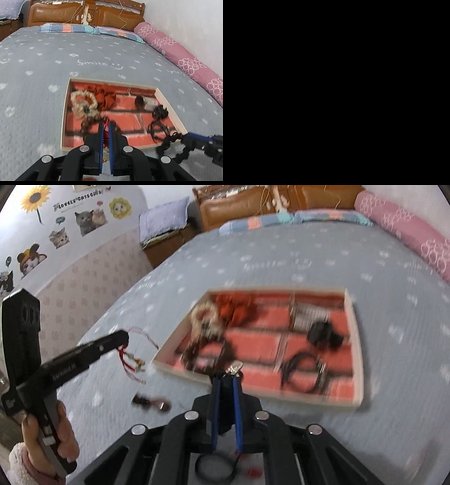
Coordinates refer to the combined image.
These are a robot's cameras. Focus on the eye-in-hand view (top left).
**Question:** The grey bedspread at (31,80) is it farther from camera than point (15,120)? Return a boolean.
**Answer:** True

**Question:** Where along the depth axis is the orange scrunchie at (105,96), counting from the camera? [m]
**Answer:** 0.34 meters

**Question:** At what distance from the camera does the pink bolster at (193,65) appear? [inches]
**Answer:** 34 inches

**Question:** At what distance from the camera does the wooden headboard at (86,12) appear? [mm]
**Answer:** 1411 millimeters

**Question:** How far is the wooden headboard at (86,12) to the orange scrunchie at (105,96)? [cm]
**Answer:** 158 centimeters

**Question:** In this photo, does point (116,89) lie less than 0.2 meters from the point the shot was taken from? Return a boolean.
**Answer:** False

